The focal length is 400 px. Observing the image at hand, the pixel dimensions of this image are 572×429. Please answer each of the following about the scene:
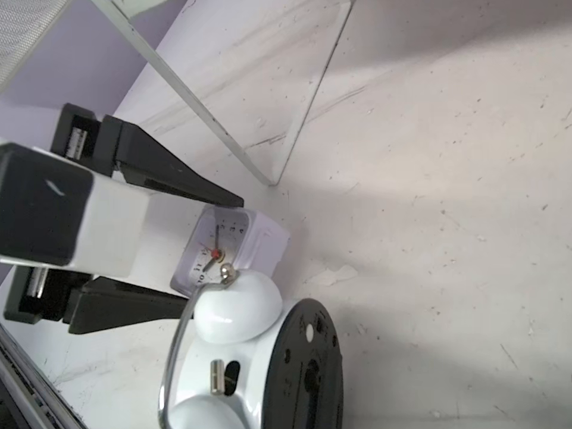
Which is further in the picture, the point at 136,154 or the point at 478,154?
the point at 478,154

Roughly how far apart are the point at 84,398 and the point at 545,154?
1.240 feet

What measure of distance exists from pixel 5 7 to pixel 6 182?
1.563 ft

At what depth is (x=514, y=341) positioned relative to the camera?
183 mm

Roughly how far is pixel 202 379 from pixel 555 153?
212 mm

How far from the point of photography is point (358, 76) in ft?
1.144

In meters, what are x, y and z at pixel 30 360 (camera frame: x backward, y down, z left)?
(-0.414, 0.143, 0.267)

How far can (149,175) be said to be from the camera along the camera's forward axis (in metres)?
0.215

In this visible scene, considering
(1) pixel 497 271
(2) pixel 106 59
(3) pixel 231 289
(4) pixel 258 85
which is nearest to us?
(3) pixel 231 289

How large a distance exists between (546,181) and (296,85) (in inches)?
9.56

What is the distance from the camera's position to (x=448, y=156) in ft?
0.841

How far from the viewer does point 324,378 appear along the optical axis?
7.10 inches

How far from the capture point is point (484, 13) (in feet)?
0.995

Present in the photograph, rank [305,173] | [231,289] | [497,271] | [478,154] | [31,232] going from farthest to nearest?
[305,173]
[478,154]
[497,271]
[231,289]
[31,232]

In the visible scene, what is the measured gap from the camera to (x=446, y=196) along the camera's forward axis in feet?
0.794

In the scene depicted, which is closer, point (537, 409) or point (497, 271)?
point (537, 409)

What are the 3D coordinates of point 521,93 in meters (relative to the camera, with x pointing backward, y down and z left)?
(-0.250, -0.069, -0.146)

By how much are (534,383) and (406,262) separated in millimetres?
86

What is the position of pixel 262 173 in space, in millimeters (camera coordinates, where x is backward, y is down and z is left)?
(-354, -33, 20)

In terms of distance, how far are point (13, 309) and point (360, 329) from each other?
17.7 centimetres

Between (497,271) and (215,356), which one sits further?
(497,271)

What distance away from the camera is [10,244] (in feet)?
0.395

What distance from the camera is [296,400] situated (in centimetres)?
15.7
